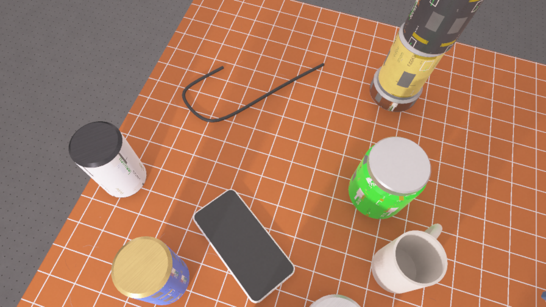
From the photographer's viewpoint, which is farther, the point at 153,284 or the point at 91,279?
the point at 91,279

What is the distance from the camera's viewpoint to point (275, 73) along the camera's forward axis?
67.4 cm

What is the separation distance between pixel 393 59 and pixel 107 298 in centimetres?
53.4

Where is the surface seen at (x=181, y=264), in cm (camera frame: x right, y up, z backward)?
(-11.5, -13.9, -46.4)

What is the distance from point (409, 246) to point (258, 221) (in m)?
0.216

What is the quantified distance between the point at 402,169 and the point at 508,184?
9.70 inches

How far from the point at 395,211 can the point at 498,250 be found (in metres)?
0.174

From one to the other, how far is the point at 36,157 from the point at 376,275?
56.17 inches

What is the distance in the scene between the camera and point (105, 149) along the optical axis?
462 mm

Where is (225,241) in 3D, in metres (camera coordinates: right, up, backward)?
(-0.068, -0.126, -0.531)

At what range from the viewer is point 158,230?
542mm

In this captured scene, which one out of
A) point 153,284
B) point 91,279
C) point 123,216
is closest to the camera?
point 153,284

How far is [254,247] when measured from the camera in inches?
20.83

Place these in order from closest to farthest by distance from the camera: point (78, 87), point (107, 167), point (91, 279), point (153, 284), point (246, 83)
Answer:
point (153, 284) < point (107, 167) < point (91, 279) < point (246, 83) < point (78, 87)

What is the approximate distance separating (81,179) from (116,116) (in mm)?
293

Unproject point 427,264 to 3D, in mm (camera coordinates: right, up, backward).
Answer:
(206, -147, -492)

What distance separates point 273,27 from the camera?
2.369 ft

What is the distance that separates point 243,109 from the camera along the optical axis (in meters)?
0.633

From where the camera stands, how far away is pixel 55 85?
1594 millimetres

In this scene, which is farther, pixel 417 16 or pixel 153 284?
pixel 417 16

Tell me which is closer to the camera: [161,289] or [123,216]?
[161,289]

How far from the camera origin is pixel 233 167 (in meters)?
0.590

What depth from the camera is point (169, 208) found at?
55.8 centimetres
